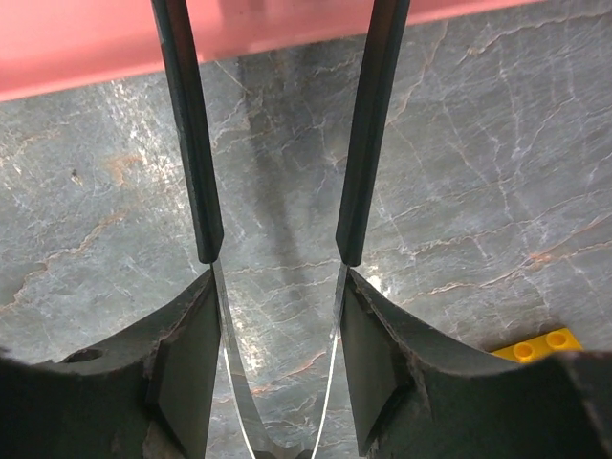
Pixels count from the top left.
(1) Please report how much more distance separates the camera from the point at (30, 345) than from the point at (398, 93).
a. 6.6 centimeters b. 11.9 centimeters c. 2.1 centimeters d. 3.7 centimeters
Solution: a
(2) The point at (471, 212) nearer to the lens than the point at (277, 53)?
a. No b. Yes
Solution: a
(3) Looking at this photo, is the point at (258, 303) or the point at (173, 382) farther from where the picture was taken?
a. the point at (258, 303) b. the point at (173, 382)
Solution: a
(4) how far between the point at (277, 53) and the point at (441, 194)
a. 8.4 centimeters b. 4.2 centimeters
Solution: a
(5) Give the 3D distance separating the point at (471, 212) and the point at (173, 382).
a. 13.8 centimeters b. 6.9 centimeters c. 3.4 centimeters d. 1.7 centimeters
Solution: a
